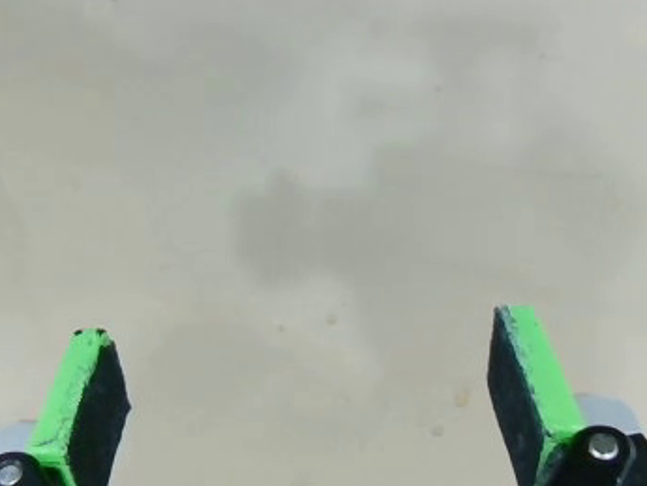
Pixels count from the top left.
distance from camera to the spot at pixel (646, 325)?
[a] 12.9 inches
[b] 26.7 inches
[a]
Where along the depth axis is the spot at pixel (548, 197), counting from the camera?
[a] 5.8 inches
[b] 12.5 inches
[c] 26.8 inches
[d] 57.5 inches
[b]
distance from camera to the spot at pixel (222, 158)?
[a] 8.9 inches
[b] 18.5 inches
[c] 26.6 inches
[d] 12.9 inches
[d]
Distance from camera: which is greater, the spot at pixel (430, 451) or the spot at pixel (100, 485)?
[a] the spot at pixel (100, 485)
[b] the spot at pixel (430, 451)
[b]
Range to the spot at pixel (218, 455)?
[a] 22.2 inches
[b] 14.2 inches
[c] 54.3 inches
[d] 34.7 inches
[b]
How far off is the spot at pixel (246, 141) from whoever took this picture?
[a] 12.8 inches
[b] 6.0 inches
[a]
